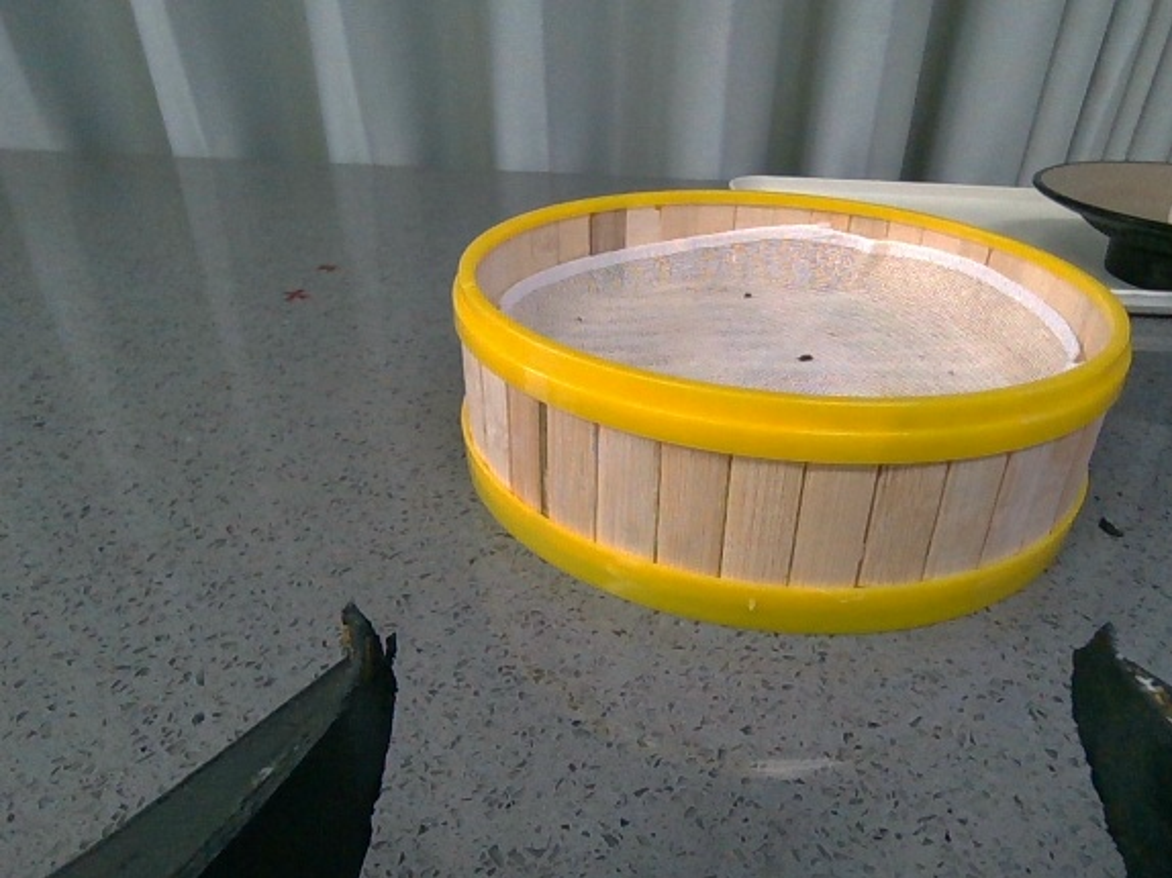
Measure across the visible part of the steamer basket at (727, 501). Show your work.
Physical span ≈ 17.9 cm
Edge pixels: (466, 377), (1093, 447)
Span in the image = √((1093 - 466)² + (447 - 377)²) = 631 px
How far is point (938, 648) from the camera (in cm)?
21.6
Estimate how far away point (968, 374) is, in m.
0.302
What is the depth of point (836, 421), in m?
0.186
